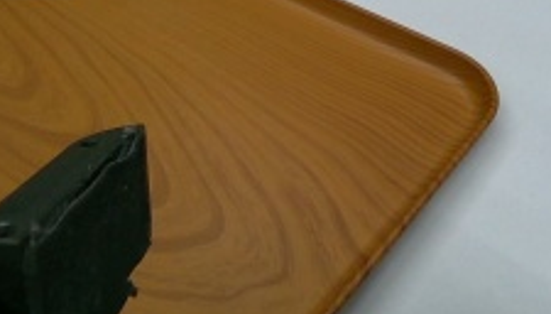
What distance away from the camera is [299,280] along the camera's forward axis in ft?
0.60

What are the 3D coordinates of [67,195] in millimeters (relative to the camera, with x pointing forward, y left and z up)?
(73, 27, -5)

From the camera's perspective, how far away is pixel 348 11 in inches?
10.96

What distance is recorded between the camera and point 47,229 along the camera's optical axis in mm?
67

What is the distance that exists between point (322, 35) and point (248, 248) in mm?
130

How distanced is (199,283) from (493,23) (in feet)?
0.70

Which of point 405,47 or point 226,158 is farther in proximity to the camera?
point 405,47

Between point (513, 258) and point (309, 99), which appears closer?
point (513, 258)

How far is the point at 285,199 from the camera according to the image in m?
0.21

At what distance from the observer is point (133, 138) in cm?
9.0

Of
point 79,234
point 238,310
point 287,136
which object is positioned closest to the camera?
point 79,234

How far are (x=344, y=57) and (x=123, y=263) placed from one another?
0.20 metres

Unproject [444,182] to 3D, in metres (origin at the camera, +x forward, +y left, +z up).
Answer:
(0.212, -0.068, -0.010)

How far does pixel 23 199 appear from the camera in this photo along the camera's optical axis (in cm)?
7.2

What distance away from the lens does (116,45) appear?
10.81 inches

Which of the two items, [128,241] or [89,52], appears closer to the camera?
[128,241]

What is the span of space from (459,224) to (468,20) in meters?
0.14

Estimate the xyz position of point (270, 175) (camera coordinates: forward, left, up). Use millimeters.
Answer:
(214, 2, -7)

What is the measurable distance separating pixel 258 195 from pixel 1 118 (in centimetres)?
12.3

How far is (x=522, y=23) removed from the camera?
28.4cm

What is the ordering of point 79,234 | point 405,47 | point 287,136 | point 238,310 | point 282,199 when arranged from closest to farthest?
1. point 79,234
2. point 238,310
3. point 282,199
4. point 287,136
5. point 405,47

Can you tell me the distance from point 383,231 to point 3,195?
0.14m

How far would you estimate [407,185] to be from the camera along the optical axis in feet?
0.68
